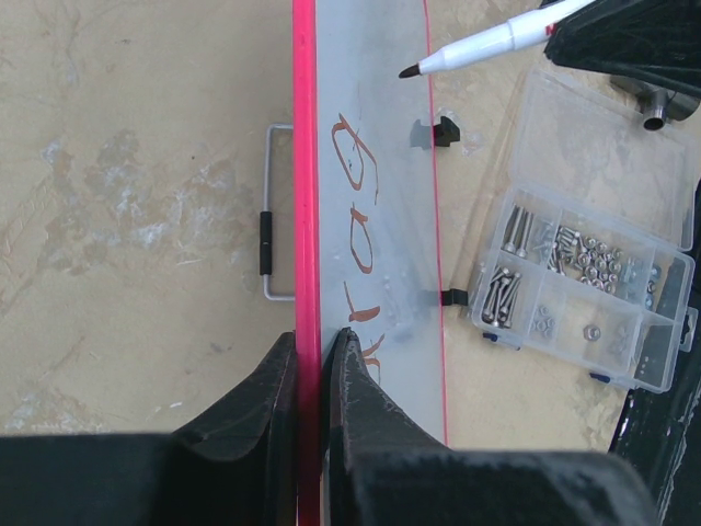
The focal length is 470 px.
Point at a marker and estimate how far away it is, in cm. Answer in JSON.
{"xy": [526, 30], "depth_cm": 13.8}
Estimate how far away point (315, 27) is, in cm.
13.4
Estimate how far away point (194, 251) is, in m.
0.389
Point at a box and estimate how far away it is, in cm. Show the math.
Location: (602, 172)
Edge pixels: (495, 205), (692, 258)
Size in pixels = √((692 − 495)² + (258 − 205)²) = 204 px
Physical size ≈ 19.1 cm
Depth = focal length × physical size / size in pixels = 470 × 19.1 / 204 = 44.0 cm
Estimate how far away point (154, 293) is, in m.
0.379
